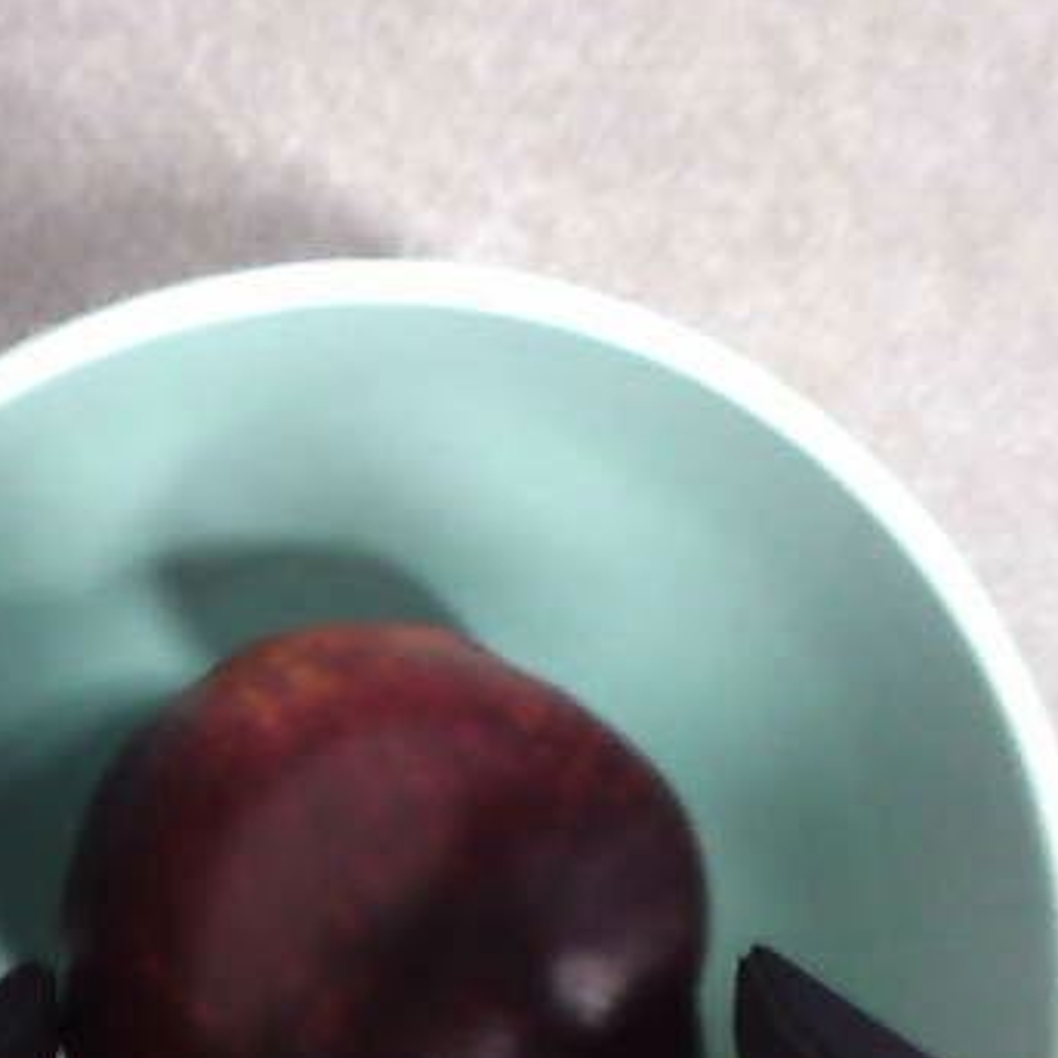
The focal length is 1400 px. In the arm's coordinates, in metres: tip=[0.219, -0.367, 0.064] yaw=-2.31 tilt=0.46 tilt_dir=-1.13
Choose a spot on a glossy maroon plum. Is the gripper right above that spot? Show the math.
Glossy maroon plum: pixel (387, 967)
Going straight down, the gripper lands at: (414, 995)
Offset right in the picture ≈ -0.007 m
Offset up in the picture ≈ 0.006 m
Picture right, in the arm's axes = (cos(yaw), sin(yaw)) = (cos(-2.31), sin(-2.31)) = (-0.674, -0.739)
Picture up, in the arm's axes = (-sin(yaw), cos(yaw)) = (0.739, -0.674)
Move = offset right × picture right + offset up × picture up = -0.007 × (-0.674, -0.739) + 0.006 × (0.739, -0.674) = (0.009, 0.001) m
Target = tip + move = (0.219, -0.367) + (0.009, 0.001) = (0.228, -0.366) m
Distance to move = √(0.009² + 0.001²) = 0.009 m
Lined up (within 0.02 m)? 0.009 < 0.02, so yes
